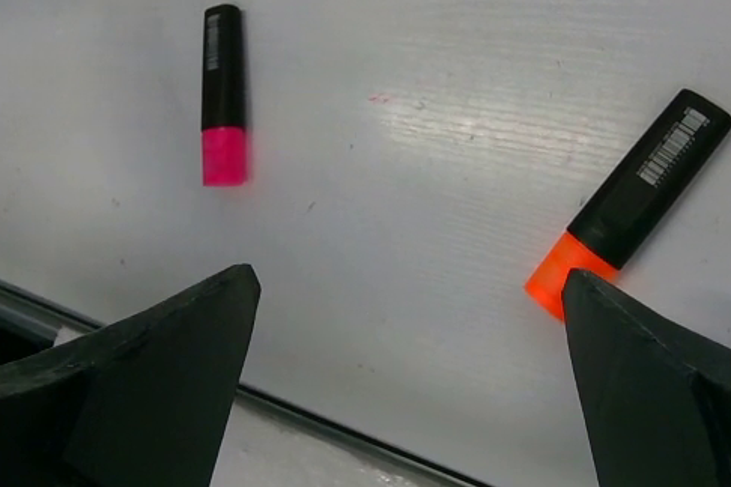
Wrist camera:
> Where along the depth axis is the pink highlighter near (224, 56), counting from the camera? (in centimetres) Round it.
approx. 33 cm
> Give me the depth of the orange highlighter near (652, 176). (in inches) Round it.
approx. 9 in
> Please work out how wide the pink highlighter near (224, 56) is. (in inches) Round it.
approx. 1 in
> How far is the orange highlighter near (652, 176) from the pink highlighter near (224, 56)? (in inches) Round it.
approx. 9 in
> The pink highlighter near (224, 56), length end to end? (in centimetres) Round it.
approx. 10 cm
